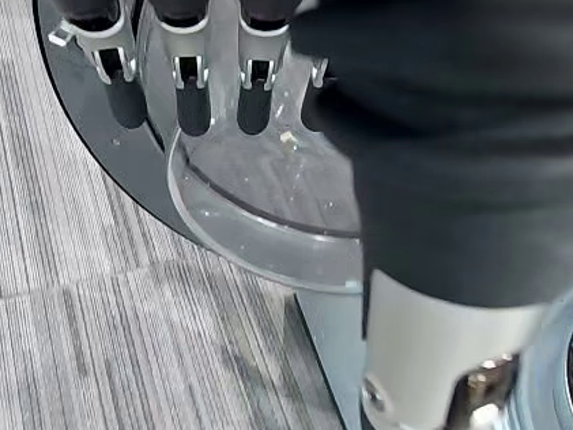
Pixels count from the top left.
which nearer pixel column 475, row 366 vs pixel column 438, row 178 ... Pixel column 438, row 178
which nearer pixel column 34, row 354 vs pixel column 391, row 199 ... Pixel column 391, row 199
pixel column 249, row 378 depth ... 0.633 m
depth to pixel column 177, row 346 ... 0.606 m
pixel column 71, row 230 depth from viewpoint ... 0.616 m
